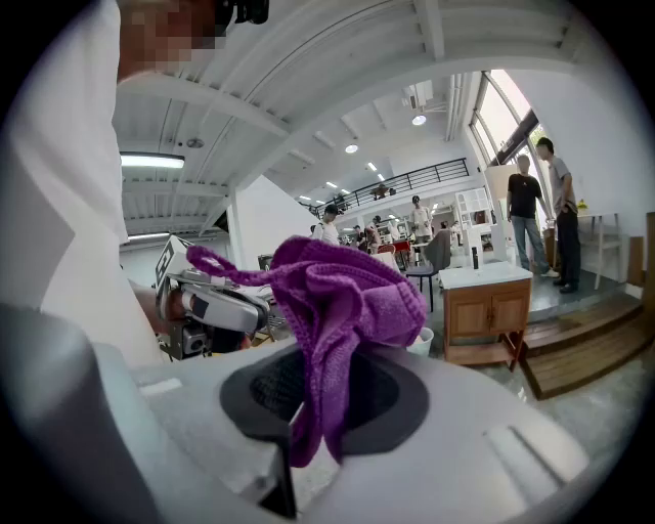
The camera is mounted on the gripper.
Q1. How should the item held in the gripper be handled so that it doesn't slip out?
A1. Pinch a thick fold of the fabric firmly and move it slowly, keeping the loose ends from snagging.

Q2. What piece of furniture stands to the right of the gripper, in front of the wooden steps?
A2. A wooden cabinet with a white top

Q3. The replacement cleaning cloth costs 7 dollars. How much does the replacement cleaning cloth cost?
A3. The replacement cleaning cloth costs 7 dollars.

Q4. Does the spot at <417, 181> or the spot at <355, 315> sit farther from the camera?
A4. The spot at <417, 181>.

Q5. What's the depth of the spot at <435, 237> in this frame? Give it in feet.
A5. 4.5 feet.

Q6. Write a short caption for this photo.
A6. Robot gripper in a busy workshop

